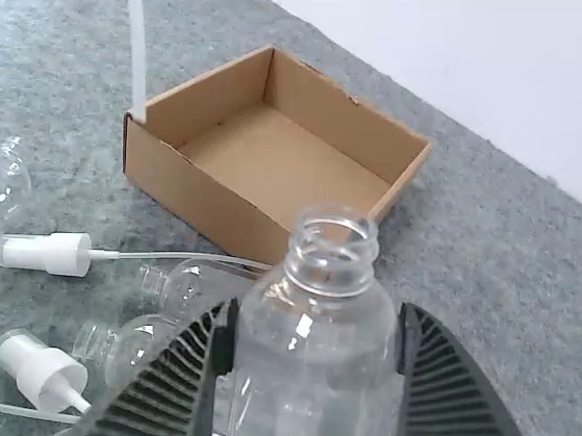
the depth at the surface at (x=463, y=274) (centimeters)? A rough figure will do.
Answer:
31
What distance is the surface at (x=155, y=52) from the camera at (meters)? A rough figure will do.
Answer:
0.40
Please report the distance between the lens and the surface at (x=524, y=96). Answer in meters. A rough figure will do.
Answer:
0.39
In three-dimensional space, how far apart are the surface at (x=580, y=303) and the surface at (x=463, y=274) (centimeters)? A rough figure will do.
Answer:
8
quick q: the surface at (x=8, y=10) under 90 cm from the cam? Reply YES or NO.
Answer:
YES
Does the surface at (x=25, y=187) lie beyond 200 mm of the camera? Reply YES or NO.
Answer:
YES
